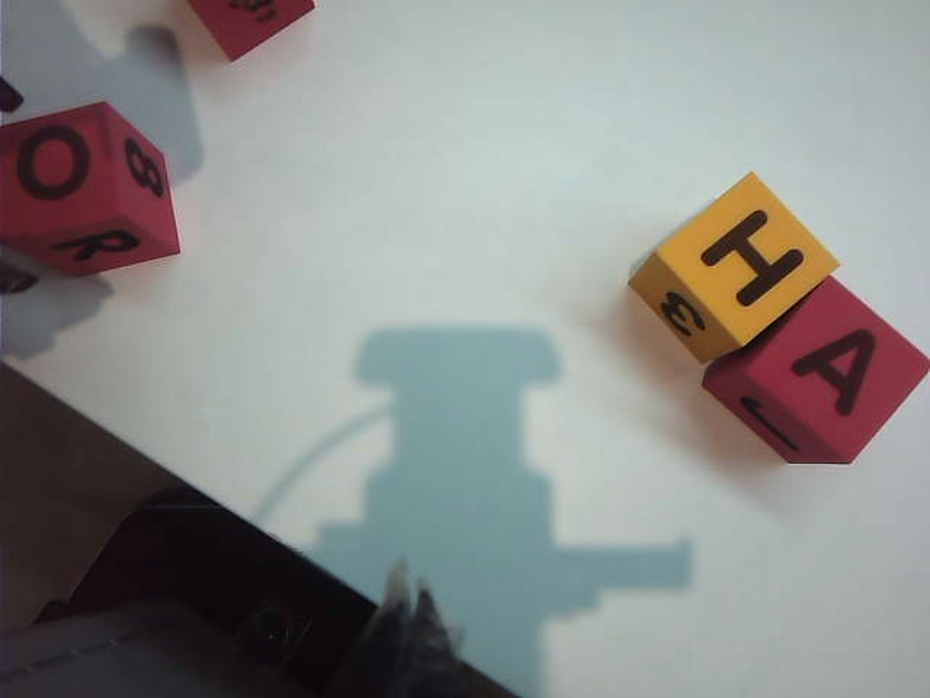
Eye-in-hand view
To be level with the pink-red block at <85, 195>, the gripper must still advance 18.9 centimetres.
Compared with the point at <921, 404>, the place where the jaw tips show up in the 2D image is lower.
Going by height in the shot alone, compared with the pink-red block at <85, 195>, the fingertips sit lower.
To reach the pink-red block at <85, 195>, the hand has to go left.
